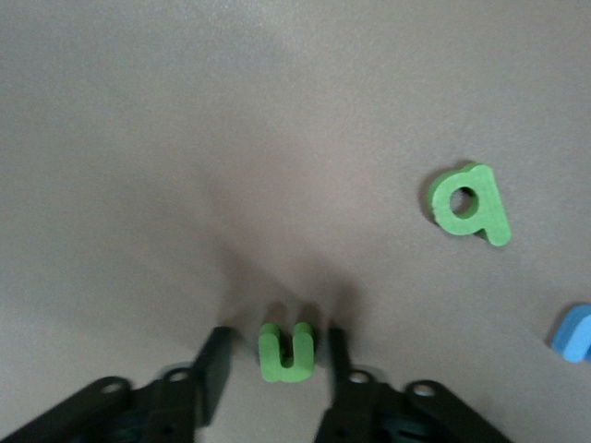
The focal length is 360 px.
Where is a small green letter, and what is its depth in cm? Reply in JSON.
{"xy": [485, 216], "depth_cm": 13.1}
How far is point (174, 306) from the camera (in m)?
0.15
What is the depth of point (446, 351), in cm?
15.2
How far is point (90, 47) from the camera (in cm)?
12.7
